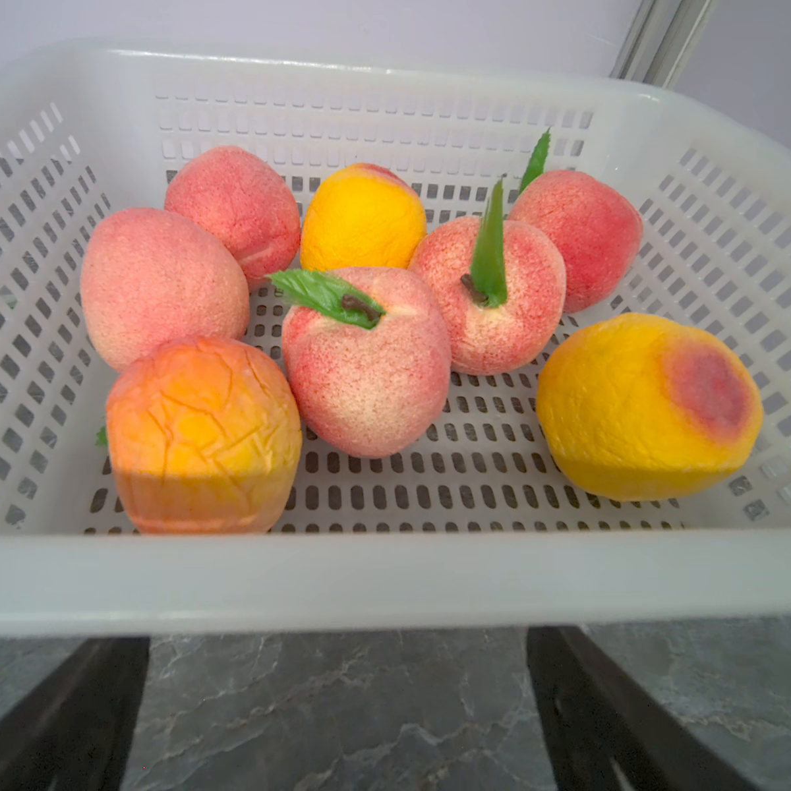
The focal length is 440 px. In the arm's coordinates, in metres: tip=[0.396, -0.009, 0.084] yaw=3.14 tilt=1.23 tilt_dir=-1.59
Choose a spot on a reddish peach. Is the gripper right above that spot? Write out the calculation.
Reddish peach: pixel (588, 218)
Where the gripper would land: (336, 637)
Gap right in the image ≈ 0.126 m
Gap up in the image ≈ 0.180 m
Image right, in the arm's axes = (cos(yaw), sin(yaw)) = (cos(3.14), sin(3.14)) = (-1.000, 0.002)
Image up, in the arm's axes = (-sin(yaw), cos(yaw)) = (-0.002, -1.000)
Move = gap right * image right + gap up * image up = 0.126 * (-1.000, 0.002) + 0.180 * (-0.002, -1.000) = (-0.126, -0.180) m
Target = tip + move = (0.396, -0.009) + (-0.126, -0.180) = (0.270, -0.189) m
Distance to move = sqrt((-0.126)^2 + (-0.180)^2) = 0.220 m
Lined up (within 0.02 m)? 0.220 >= 0.02, so no
